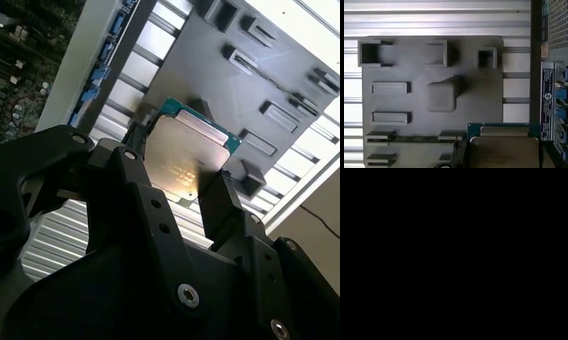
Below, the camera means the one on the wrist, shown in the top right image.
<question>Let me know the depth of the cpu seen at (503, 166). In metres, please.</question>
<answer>I'd estimate 0.156 m.</answer>
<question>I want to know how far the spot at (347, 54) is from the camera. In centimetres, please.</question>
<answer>Roughly 41.9 cm.</answer>
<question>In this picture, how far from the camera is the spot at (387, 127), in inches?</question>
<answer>Maybe 16.3 in.</answer>
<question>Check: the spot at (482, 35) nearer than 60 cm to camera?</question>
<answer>Yes</answer>
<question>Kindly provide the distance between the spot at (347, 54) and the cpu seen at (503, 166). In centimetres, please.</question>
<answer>Roughly 34.4 cm in a straight line.</answer>
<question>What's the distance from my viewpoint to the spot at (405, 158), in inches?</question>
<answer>That's 16.3 in.</answer>
